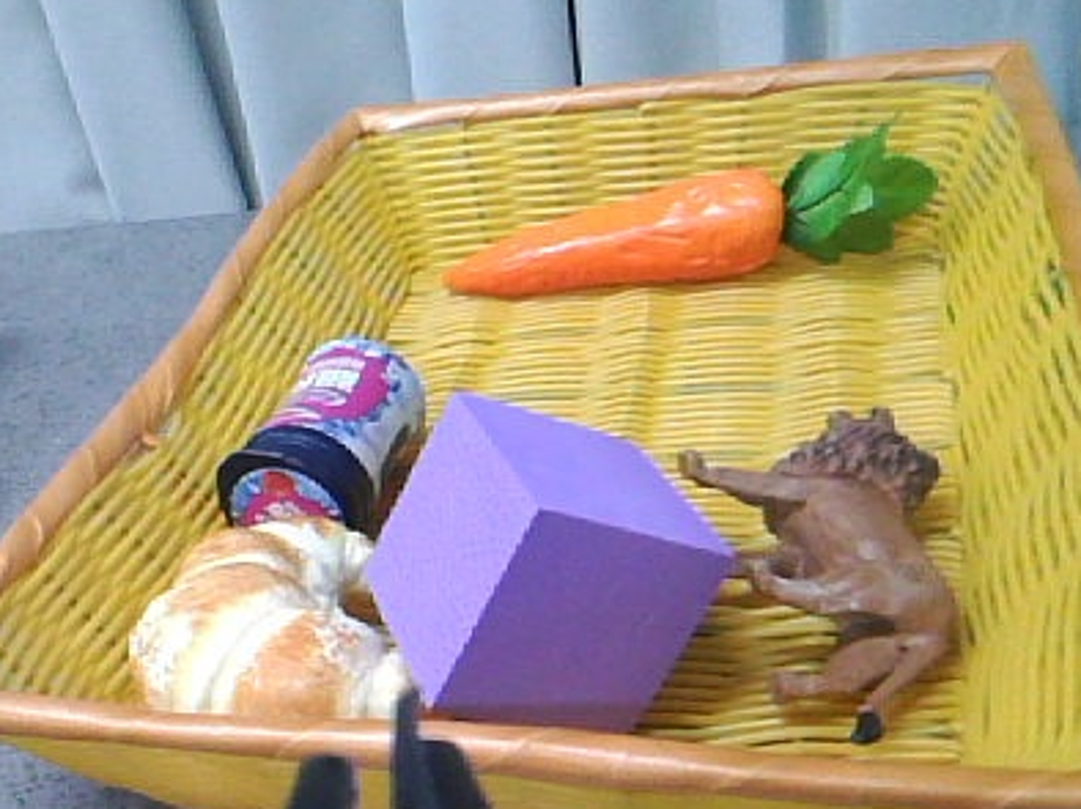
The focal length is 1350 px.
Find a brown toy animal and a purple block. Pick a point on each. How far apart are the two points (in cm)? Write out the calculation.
Brown toy animal: at (840, 500), depth: about 36.6 cm
Purple block: at (547, 571), depth: about 31.0 cm
Difference across the image: about 8.8 cm
Depth difference = 36.6 - 31.0 = 5.6 cm
Straight-line distance = sqrt(difference across the image^2 + depth difference^2) = sqrt(8.8^2 + 5.6^2) = 10.4 cm
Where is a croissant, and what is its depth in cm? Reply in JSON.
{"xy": [253, 632], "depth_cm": 33.7}
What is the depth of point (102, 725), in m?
0.299
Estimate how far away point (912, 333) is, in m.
0.489
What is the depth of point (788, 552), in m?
0.373
